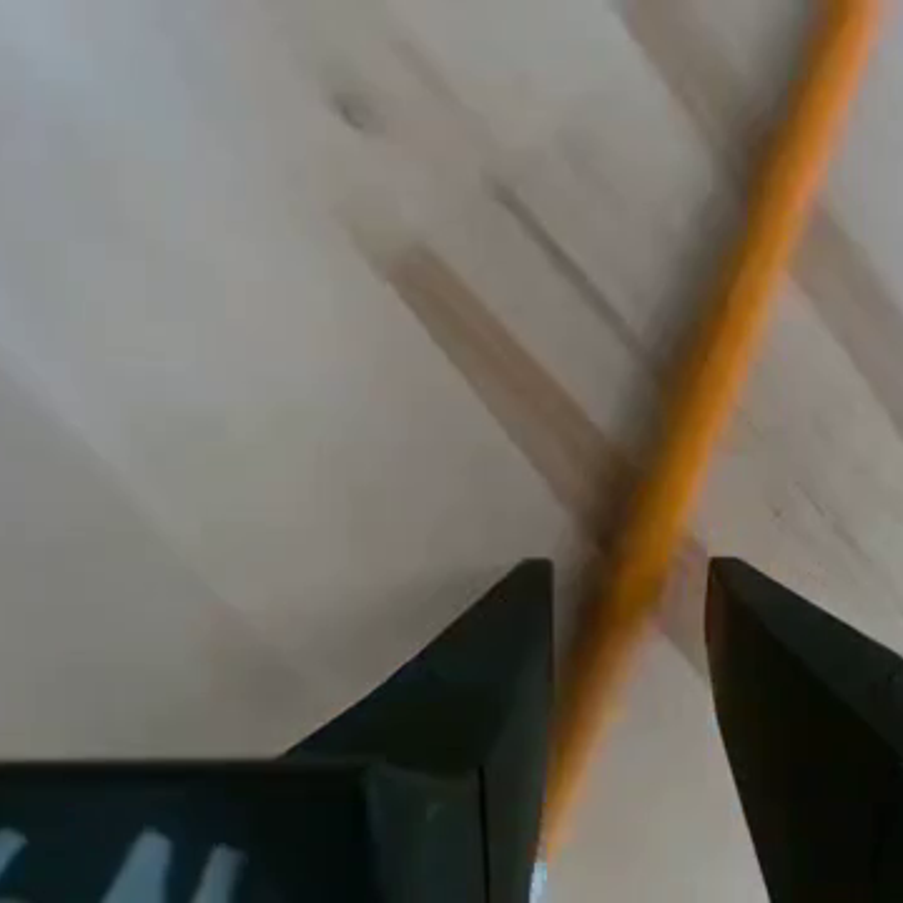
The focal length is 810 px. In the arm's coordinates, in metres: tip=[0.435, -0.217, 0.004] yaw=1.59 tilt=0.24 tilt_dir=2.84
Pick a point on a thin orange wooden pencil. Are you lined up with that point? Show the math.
Thin orange wooden pencil: at (711, 415)
Going straight down, the gripper lands at: (630, 578)
Gap right in the picture ≈ 0.010 m
Gap up in the picture ≈ 0.024 m
Picture right, in the arm's axes = (cos(yaw), sin(yaw)) = (cos(1.59), sin(1.59)) = (-0.019, 1.000)
Picture up, in the arm's axes = (-sin(yaw), cos(yaw)) = (-1.000, -0.019)
Move = gap right × picture right + gap up × picture up = 0.010 × (-0.019, 1.000) + 0.024 × (-1.000, -0.019) = (-0.024, 0.010) m
New position = tip + move = (0.435, -0.217) + (-0.024, 0.010) = (0.411, -0.207) m
Length of the move = √((-0.024)² + 0.010²) = 0.026 m
Lined up (within 0.02 m)? 0.026 ≥ 0.02, so no
